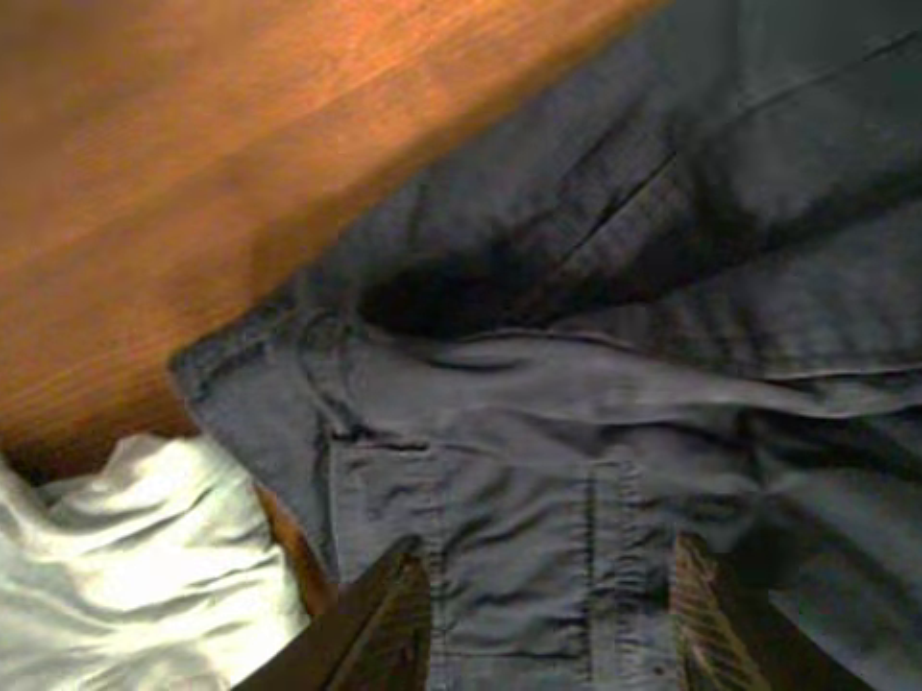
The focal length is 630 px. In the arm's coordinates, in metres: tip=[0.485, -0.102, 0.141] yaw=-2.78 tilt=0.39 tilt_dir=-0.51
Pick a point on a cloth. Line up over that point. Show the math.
Cloth: pixel (120, 586)
Spot straight below the gripper: (634, 410)
Offset right in the picture ~ -0.223 m
Offset up in the picture ~ -0.100 m
Picture right, in the arm's axes = (cos(yaw), sin(yaw)) = (cos(-2.78), sin(-2.78)) = (-0.935, -0.354)
Picture up, in the arm's axes = (-sin(yaw), cos(yaw)) = (0.354, -0.935)
Move = offset right * picture right + offset up * picture up = -0.223 * (-0.935, -0.354) + (-0.100) * (0.354, -0.935) = (0.173, 0.172) m
Goal = tip + move = (0.485, -0.102) + (0.173, 0.172) = (0.658, 0.070) m
Length of the move = sqrt(0.173**2 + 0.172**2) = 0.244 m
Lined up before the move (within 0.02 m)? 0.244 >= 0.02, so no
